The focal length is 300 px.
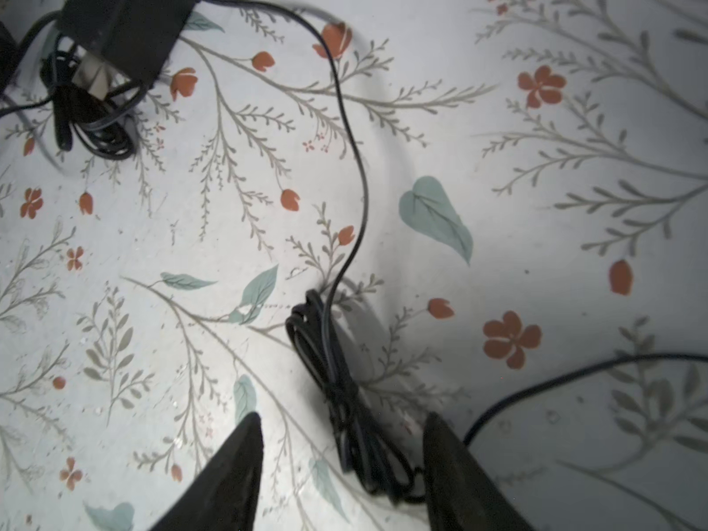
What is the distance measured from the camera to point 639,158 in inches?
3.79

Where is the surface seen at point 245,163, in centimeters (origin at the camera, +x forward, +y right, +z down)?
(12.6, -4.7, -4.1)

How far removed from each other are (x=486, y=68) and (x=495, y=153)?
0.03 metres

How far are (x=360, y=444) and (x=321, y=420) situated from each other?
0.02m

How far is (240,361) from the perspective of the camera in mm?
119

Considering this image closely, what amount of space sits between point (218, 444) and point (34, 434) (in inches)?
4.03

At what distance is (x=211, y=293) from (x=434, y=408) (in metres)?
0.10

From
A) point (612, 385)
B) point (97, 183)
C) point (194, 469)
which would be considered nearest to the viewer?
point (612, 385)

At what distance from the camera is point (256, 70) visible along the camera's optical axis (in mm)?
129

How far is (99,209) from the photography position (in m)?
0.14

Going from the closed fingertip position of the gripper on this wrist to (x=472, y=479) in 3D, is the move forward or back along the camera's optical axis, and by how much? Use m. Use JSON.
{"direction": "back", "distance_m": 0.025}

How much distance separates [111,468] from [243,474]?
0.11 m

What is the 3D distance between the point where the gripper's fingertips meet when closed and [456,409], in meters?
0.04

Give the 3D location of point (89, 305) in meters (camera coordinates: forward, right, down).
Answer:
(0.138, -0.127, 0.018)

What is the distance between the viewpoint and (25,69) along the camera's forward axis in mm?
163

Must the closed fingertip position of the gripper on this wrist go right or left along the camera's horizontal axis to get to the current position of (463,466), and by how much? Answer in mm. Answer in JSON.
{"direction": "right", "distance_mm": 31}

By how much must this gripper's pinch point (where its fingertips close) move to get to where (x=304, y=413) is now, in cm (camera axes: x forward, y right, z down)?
(1.7, -1.4, 0.4)

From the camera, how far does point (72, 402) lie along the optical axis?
5.34 inches

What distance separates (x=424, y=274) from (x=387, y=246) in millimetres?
16

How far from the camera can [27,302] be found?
0.15 meters

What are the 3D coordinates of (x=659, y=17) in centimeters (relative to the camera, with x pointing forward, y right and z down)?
(9.8, 9.8, -7.5)

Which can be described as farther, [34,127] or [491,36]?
[34,127]

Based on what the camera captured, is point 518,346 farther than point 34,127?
No

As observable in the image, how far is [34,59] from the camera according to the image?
0.531 feet

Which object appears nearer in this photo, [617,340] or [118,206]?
[617,340]

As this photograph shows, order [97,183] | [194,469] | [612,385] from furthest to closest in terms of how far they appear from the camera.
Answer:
1. [97,183]
2. [194,469]
3. [612,385]

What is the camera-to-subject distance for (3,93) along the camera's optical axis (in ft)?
0.54
